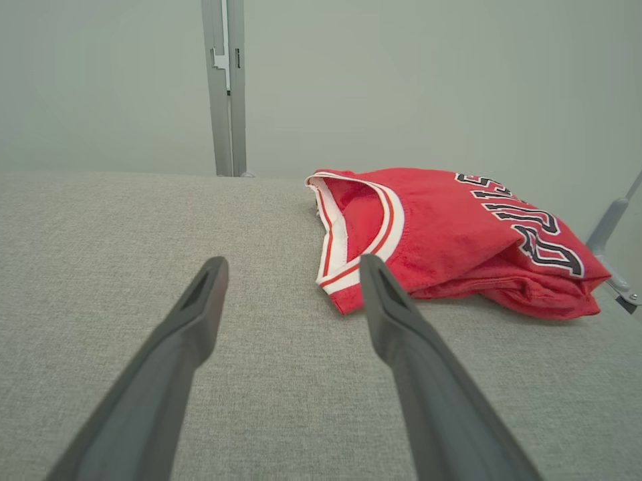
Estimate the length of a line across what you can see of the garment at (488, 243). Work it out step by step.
True size ~ 20.3 cm
Opposite edges: (323, 239), (585, 246)
Apparent size = sqrt((585 - 323)**2 + (246 - 239)**2) = 262 px
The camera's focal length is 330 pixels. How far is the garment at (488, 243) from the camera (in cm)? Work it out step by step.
Depth = focal length * true size / apparent size = 330 * 20.3 / 262 = 25.6 cm
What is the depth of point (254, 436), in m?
0.181
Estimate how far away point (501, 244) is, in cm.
23.3
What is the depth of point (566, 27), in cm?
62.4
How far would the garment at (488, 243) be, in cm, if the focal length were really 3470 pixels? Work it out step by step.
Depth = focal length * true size / apparent size = 3470 * 20.3 / 262 = 268.9 cm
